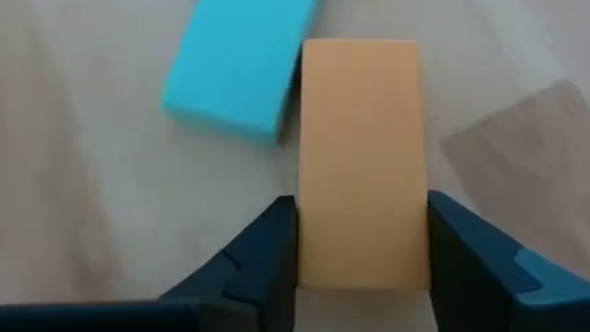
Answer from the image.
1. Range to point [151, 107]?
approx. 0.122 metres
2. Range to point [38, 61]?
approx. 0.126 metres
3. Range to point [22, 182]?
approx. 0.118 metres
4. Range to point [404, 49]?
approx. 0.107 metres
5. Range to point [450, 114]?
approx. 0.119 metres
